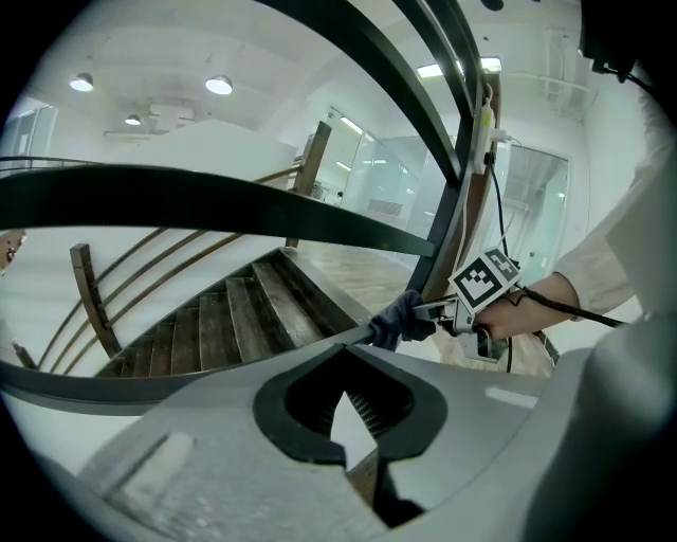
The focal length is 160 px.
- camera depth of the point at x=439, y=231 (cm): 32
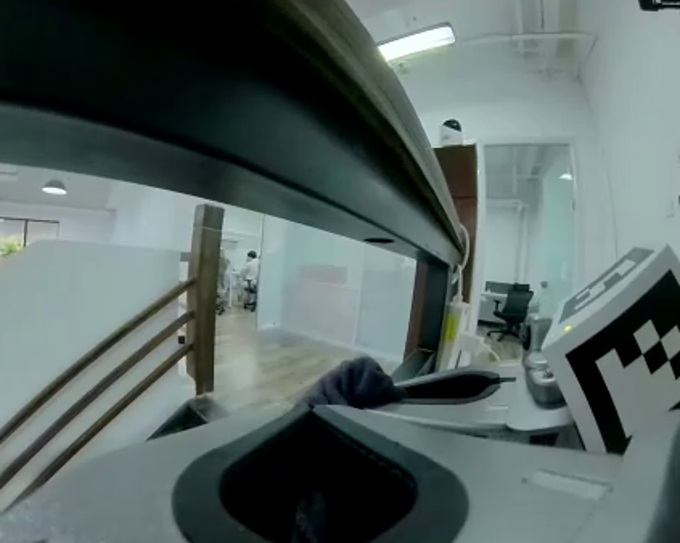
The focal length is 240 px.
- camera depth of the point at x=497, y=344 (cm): 335
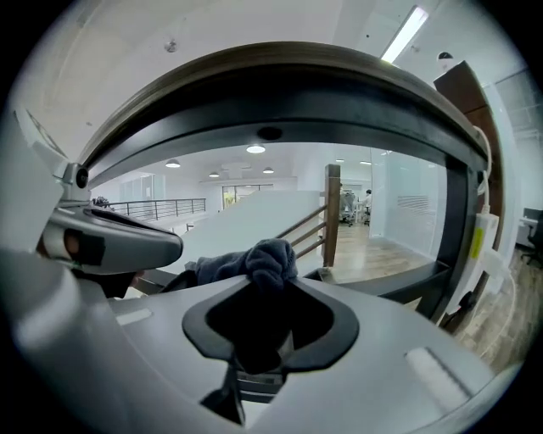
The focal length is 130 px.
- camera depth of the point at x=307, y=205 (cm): 149
